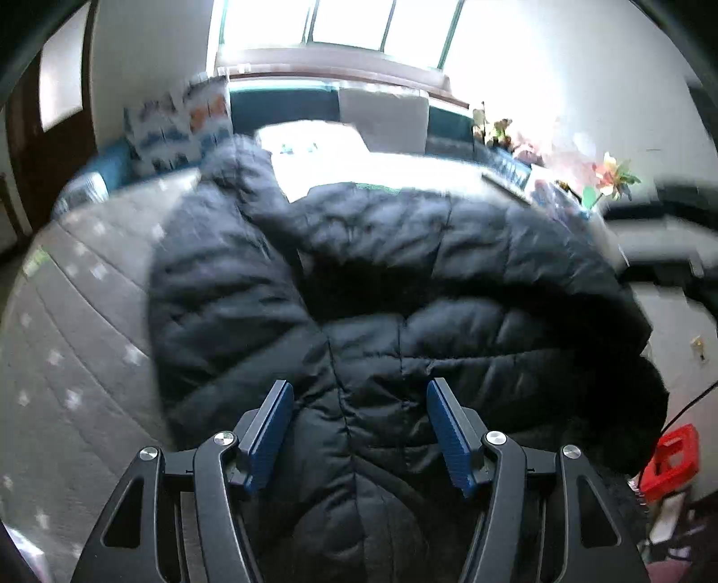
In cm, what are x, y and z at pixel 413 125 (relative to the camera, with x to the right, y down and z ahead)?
(32.1, -109.4, 137.1)

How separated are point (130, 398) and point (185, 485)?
191mm

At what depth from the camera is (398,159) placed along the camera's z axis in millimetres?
579

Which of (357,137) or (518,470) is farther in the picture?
(357,137)

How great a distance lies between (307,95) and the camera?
45.06 inches

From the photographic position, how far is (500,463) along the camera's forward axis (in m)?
0.061

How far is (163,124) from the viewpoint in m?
0.896

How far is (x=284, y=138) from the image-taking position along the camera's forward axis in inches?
41.86

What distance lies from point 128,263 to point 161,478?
1.131 feet

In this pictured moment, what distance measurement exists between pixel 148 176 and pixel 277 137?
0.717 meters

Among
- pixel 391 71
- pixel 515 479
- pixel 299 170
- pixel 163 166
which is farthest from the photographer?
pixel 391 71

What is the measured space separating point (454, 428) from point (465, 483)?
21 millimetres

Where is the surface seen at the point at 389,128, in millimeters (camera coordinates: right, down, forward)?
(174, -1038, 1354)

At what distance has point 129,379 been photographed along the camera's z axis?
7.18 inches

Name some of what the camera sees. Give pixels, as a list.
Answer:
- black quilted puffer jacket (404, 323)
- red stool (671, 462)
- grey mattress (76, 341)

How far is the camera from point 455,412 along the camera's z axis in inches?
3.60

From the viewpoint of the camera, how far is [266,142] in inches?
40.62

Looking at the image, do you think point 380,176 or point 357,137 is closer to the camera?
point 380,176
